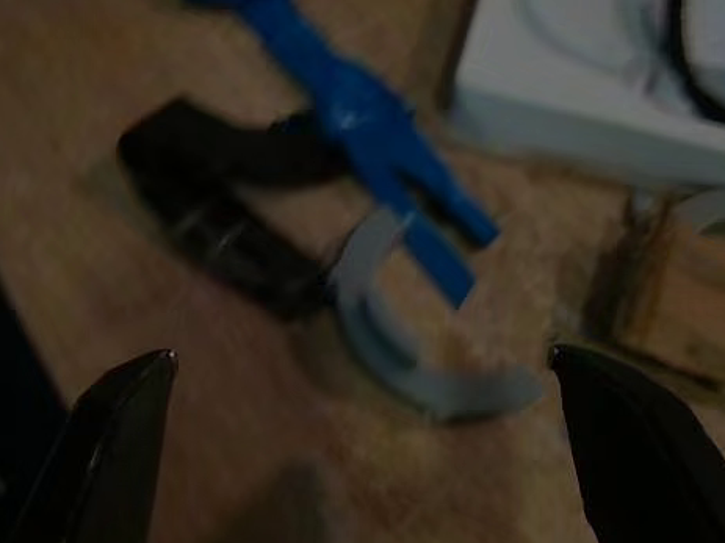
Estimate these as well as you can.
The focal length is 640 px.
Input: Is the spot at pixel x=365, y=348 more in the foreground than the spot at pixel x=589, y=50? Return a boolean.
Output: True
Input: What is the Euclidean distance between the spot at pixel x=292, y=404 and the spot at pixel x=295, y=43, in millimetres?
Output: 129 mm
Input: Estimate the distance between the camera and the spot at pixel x=440, y=326. (Unit: millimetres)
Output: 175 mm
Input: need distance the spot at pixel x=367, y=21 to the spot at pixel x=589, y=50
(Unit: millimetres)
Output: 78 mm
Input: Find the distance between the spot at pixel x=295, y=43 and the camera. (Unit: millimetres)
Output: 222 mm
Input: Please determine how far apart the spot at pixel x=365, y=348 and the spot at pixel x=440, y=326 are. (Unit: millimetres)
Output: 24 mm
